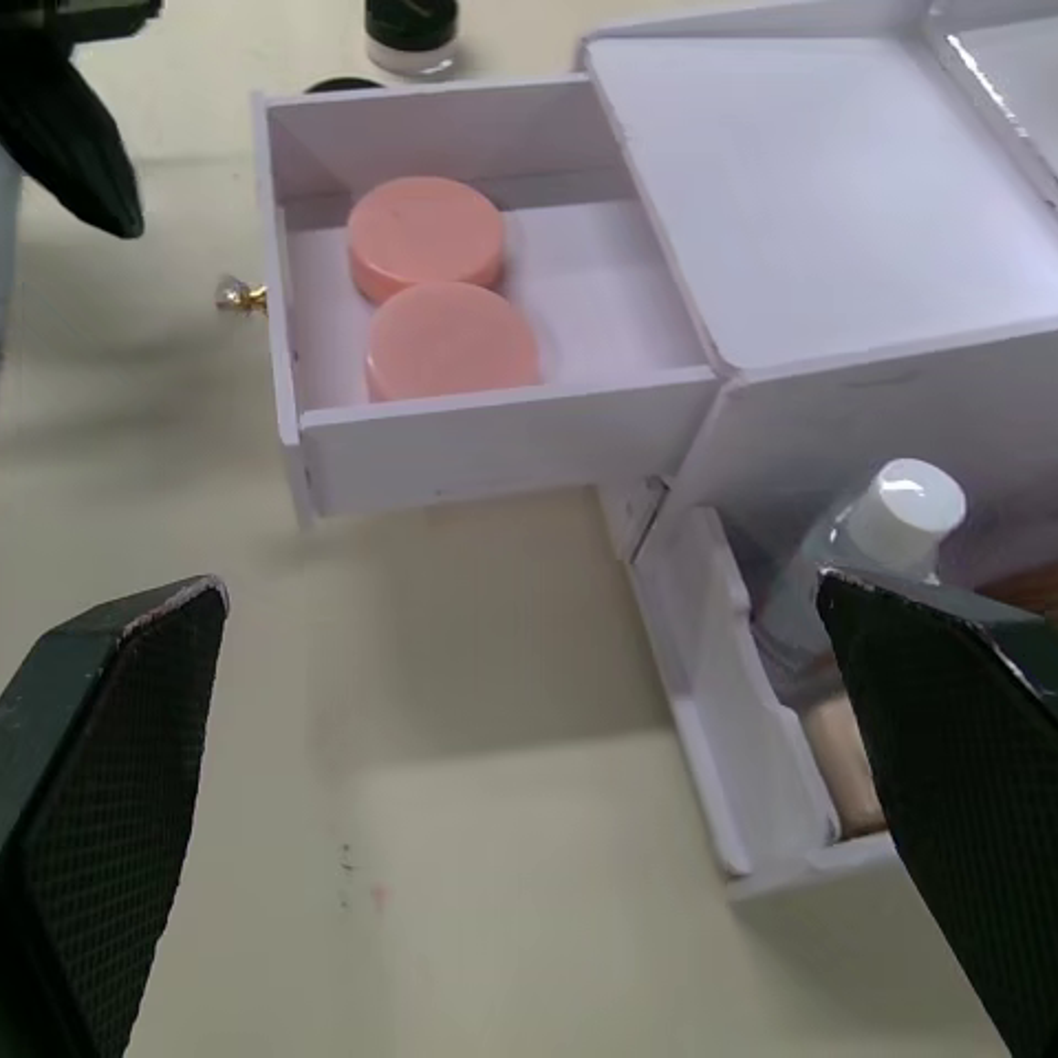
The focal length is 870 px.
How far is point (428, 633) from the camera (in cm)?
31.1
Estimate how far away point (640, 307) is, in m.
0.293
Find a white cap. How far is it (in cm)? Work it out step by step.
Position in the image: (909, 508)
Endpoints: (870, 559), (941, 471)
Size in the image = sqrt((941 - 870)^2 + (559 - 471)^2) = 113 px
Actual size: about 2.8 cm
Depth = focal length * actual size / size in the image = 870 * 2.8 / 113 = 21.6 cm
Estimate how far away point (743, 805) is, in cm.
25.8
